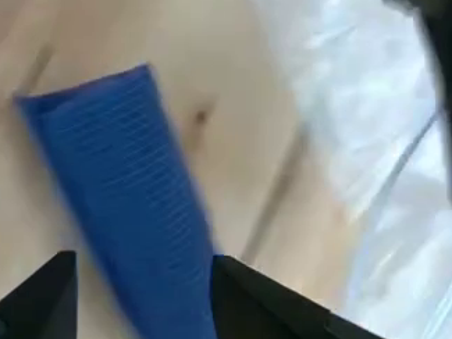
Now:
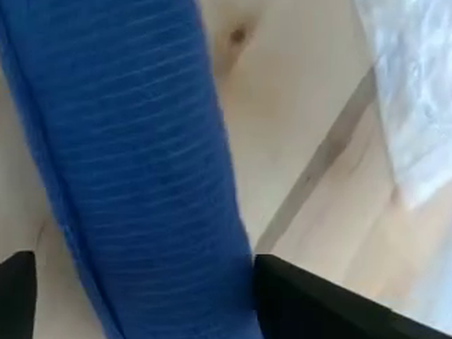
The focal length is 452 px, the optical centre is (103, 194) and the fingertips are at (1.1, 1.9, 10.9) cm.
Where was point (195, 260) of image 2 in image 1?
[188, 283]
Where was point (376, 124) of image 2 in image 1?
[312, 162]
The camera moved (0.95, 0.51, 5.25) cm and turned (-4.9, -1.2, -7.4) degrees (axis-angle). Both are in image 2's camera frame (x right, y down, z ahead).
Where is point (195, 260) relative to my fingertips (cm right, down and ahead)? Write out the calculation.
In image 1: (188, 283)
Lens distortion: small
Without the rotation = (188, 283) rotated by (4.9, 1.2, 7.4) degrees = (187, 254)
Shift in x = 187 - 195 = -8 px, too small to triangulate
Estimated depth ≈ 9.8 cm
Right of the camera = (x - centre x) · depth / focal length = (195 - 103) · 9.8 / 452 = 2.0 cm
Down from the camera = (y - centre y) · depth / focal length = (260 - 194) · 9.8 / 452 = 1.4 cm
Offset = (right, down, depth) - fingertips = (2.0, 1.4, 9.8) - (1.1, 1.9, 10.9) = (0.9, -0.5, -1.1) cm
Between the fingers? yes
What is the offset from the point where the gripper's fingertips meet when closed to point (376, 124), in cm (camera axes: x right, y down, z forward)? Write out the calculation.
In image 1: (312, 162)
Lens distortion: small
Without the rotation = (312, 162) rotated by (4.9, 1.2, 7.4) degrees = (330, 151)
Shift in x = 330 - 376 = -46 px
Pixels from centre = 330 - 103 = 227 px
Depth = (focal length · move right - pixels from centre · move ahead) / shift = (452 · 0.95 - 227 · 5.25) / (-46) = (429.4 - 1191.75) / (-46) = -762.35 / (-46) = 16.6 cm
Right of the camera = (x - centre x) · depth / focal length = (376 - 103) · 16.6 / 452 = 10.0 cm
Down from the camera = (y - centre y) · depth / focal length = (124 - 194) · 16.6 / 452 = -2.6 cm
Offset = (right, down, depth) - fingertips = (10.0, -2.6, 16.6) - (1.1, 1.9, 10.9) = (8.9, -4.5, 5.7) cm
Between the fingers? no
